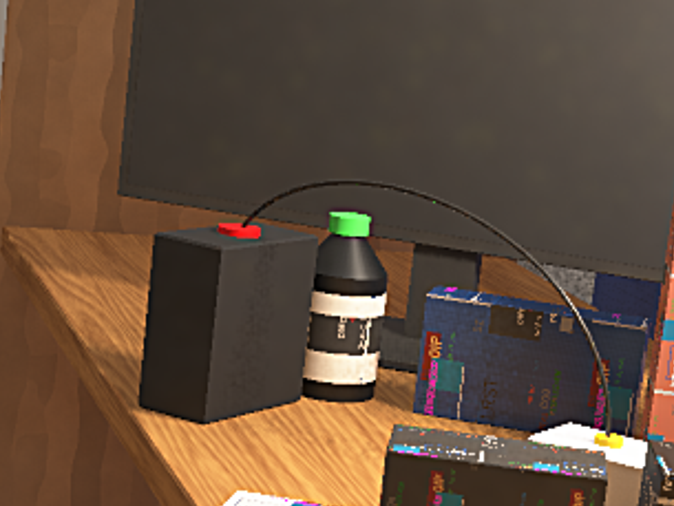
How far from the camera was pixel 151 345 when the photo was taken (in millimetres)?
1459

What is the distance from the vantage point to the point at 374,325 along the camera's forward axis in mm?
1552

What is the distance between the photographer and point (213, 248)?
4.664ft

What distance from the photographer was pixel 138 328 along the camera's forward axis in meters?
1.73

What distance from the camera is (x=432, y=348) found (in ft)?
5.02

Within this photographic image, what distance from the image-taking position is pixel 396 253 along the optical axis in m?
2.25

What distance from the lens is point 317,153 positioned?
175.6 centimetres

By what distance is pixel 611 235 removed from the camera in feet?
5.55

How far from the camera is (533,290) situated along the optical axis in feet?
6.95
